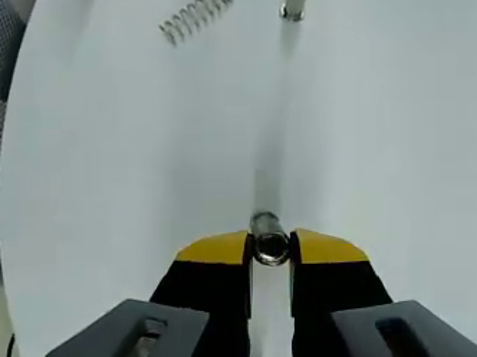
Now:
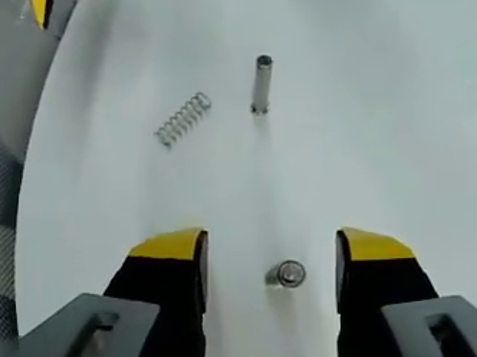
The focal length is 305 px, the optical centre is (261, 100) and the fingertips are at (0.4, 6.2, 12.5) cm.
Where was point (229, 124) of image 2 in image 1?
[251, 25]
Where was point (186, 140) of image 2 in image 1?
[196, 37]
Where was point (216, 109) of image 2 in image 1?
[238, 5]
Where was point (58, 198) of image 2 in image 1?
[49, 92]
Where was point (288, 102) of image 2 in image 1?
[328, 13]
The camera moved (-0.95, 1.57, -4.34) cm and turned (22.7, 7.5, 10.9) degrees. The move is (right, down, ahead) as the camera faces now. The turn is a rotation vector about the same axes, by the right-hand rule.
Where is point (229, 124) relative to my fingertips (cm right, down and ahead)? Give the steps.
Match in image 1: (251, 25)
Lens distortion: small
With the camera's turn undone = (251, 25) rotated by (-22.7, -7.5, -10.9) degrees = (208, 154)
Shift in y = 154 − 124 = 30 px
Pixels from centre = 154 − 100 = 54 px
Depth = (focal length × move down − pixels from centre × move ahead) / shift = (305 × 1.57 − 54 × (-4.34)) / 30 = (478.85 − (-234.36)) / 30 = 713.21 / 30 = 23.8 cm
Right of the camera = (x − centre x) × depth / focal length = (229 − 261) × 23.8 / 305 = -2.5 cm
Down from the camera = (y − centre y) × depth / focal length = (124 − 100) × 23.8 / 305 = 1.9 cm
From the fingertips = (right, down, depth) − fingertips = (-2.5, 1.9, 23.8) − (0.4, 6.2, 12.5) = (-2.9, -4.3, 11.3) cm
Is that point where the fingertips would close? no
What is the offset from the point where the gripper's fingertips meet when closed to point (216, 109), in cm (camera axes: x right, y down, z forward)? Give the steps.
Match in image 1: (238, 5)
Lens distortion: too large to triangulate
Depth ≈ 25.2 cm
Right of the camera = (x − centre x) × depth / focal length = (216 − 261) × 25.2 / 305 = -3.7 cm
Down from the camera = (y − centre y) × depth / focal length = (109 − 100) × 25.2 / 305 = 0.7 cm
From the fingertips = (right, down, depth) − fingertips = (-3.7, 0.7, 25.2) − (0.4, 6.2, 12.5) = (-4.1, -5.5, 12.7) cm
Is that point where the fingertips would close? no
